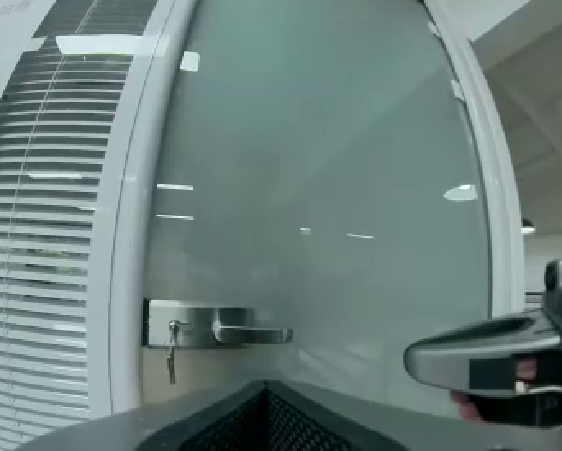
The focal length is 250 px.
Query: Depth reading at pixel [320, 89]? [centimeters] No need to be exact. Return JSON.
Result: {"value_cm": 49}
Query: Which has the lower depth value, pixel [426, 236] or pixel [105, 58]? Return JSON.
Result: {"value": "pixel [105, 58]"}
Query: What's the depth to pixel [120, 330]? [centimeters] No need to be exact. Return JSON.
Result: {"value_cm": 25}
Query: How far is pixel [71, 281] from me, looking through this camera? [centimeters] No need to be exact. Return JSON.
Result: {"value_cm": 25}
Query: What distance separates pixel [362, 171] from the camera? [centimeters] No need to be exact. Return JSON.
Result: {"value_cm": 48}
Query: distance from camera to pixel [63, 77]? [centimeters] No need to be exact. Return JSON.
Result: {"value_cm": 28}
Query: Not the pixel distance, the real one: how far is pixel [63, 77] from pixel [320, 89]? [centimeters] No need to be exact. Return JSON.
Result: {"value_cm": 46}
Query: Judging from the image, how far is pixel [426, 236] from pixel [71, 281]? [centimeters] No need to be exact. Return JSON.
Result: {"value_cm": 65}
